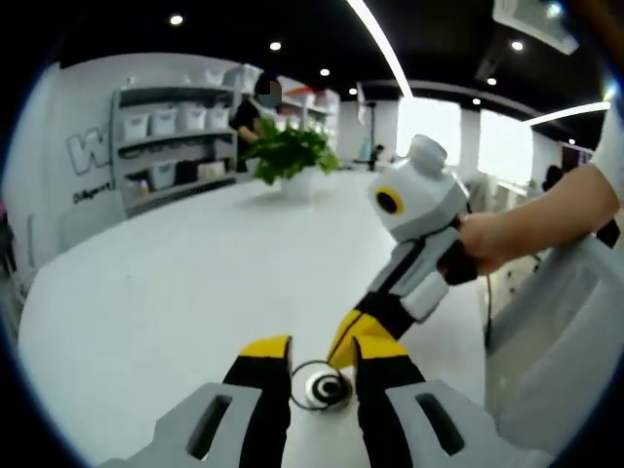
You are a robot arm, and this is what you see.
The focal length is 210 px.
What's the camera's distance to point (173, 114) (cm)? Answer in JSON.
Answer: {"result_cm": 133.1}
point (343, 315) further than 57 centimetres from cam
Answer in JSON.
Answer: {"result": false}
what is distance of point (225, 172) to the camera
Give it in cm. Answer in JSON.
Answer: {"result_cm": 247.5}
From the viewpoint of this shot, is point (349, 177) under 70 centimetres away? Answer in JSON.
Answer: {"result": false}
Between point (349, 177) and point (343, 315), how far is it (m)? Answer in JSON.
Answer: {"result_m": 1.252}
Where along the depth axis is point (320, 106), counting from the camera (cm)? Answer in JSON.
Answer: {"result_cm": 355.2}
